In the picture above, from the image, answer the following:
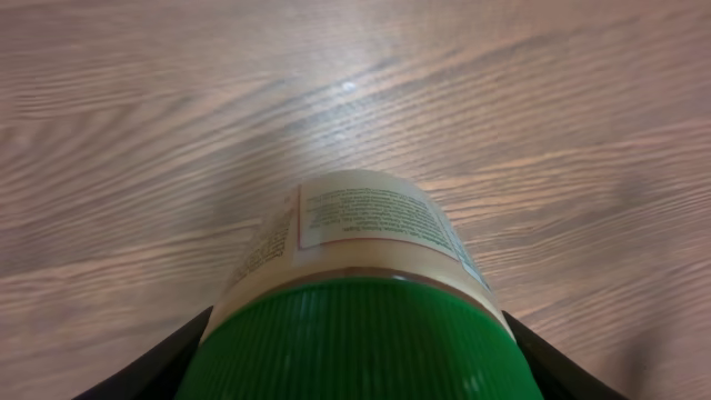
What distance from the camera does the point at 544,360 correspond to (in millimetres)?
66

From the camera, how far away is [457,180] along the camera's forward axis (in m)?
0.362

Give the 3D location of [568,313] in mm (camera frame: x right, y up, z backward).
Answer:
(239, -127, -404)

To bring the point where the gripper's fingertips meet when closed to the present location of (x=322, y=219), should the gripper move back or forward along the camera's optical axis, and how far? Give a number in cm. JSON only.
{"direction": "back", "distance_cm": 2.0}

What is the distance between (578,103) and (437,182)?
6.79 inches

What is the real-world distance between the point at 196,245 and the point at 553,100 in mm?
380

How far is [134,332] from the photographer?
33.1cm

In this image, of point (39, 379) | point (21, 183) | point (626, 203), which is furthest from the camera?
point (626, 203)

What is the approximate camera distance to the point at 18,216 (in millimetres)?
304

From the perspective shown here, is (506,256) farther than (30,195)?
Yes

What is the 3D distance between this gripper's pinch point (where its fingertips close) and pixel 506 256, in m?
0.329

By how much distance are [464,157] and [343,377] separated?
13.40 inches

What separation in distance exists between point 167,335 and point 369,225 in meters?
0.342

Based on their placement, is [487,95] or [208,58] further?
[487,95]

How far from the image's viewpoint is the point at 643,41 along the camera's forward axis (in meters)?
0.375

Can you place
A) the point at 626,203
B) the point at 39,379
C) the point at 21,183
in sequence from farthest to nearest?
the point at 626,203 → the point at 39,379 → the point at 21,183

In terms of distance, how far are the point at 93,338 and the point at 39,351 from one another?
46 millimetres

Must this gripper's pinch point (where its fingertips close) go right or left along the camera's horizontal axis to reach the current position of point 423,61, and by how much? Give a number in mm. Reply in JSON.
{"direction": "right", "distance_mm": 65}

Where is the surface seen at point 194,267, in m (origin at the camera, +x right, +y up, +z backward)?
(-0.150, -0.061, -0.332)

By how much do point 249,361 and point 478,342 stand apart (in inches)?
1.34

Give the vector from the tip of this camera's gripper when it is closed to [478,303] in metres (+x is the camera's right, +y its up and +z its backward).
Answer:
(0.022, 0.016, 0.033)

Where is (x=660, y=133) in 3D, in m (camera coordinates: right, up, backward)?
(0.334, 0.074, -0.392)

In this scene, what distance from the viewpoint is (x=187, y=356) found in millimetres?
67

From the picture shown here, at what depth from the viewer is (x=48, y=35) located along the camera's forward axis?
292mm

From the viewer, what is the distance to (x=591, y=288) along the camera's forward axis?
404 mm

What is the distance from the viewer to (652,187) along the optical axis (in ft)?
1.310

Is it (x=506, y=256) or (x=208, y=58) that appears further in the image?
(x=506, y=256)
